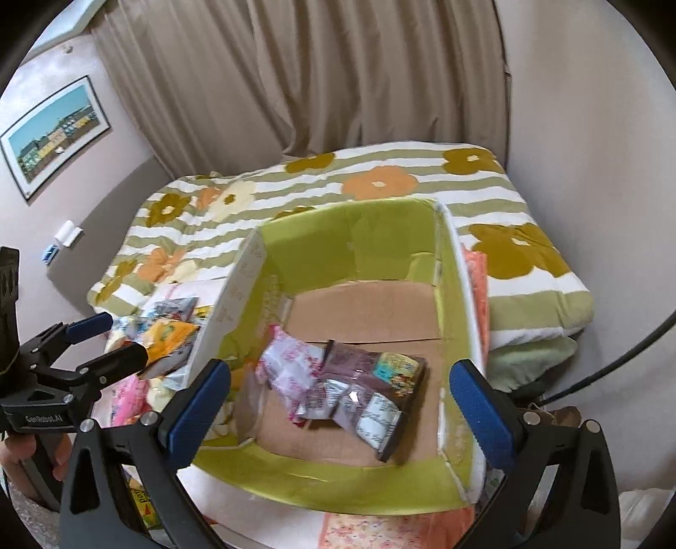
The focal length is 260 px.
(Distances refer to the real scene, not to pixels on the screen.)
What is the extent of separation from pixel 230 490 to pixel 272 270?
31.8 cm

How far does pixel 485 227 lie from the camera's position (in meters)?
0.600

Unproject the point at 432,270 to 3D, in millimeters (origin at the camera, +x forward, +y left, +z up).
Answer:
(344, -130, 25)

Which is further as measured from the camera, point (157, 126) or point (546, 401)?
point (157, 126)

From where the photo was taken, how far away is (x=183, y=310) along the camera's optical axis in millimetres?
437

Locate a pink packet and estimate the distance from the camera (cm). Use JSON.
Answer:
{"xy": [291, 368], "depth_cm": 28.6}

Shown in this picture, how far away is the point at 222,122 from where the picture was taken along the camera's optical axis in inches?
48.98

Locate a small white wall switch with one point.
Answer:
(67, 232)

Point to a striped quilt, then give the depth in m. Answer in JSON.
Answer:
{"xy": [380, 176], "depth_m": 0.941}

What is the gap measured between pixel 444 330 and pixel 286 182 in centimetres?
106.4

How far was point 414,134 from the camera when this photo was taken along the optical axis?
3.834 ft

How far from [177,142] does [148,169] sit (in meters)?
0.273

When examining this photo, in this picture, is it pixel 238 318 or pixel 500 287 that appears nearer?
pixel 238 318

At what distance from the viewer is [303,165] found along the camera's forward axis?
1172mm

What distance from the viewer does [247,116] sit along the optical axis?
120.5 cm

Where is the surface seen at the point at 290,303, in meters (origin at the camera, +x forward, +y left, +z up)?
(0.397, 0.076, -0.023)

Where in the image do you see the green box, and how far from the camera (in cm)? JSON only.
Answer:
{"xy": [358, 236], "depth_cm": 35.1}

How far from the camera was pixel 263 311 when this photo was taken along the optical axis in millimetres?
346

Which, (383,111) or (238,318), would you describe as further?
(383,111)

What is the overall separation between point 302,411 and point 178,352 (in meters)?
0.186

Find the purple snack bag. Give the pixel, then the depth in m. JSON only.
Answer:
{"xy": [372, 380], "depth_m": 0.232}

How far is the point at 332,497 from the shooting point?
0.150 m
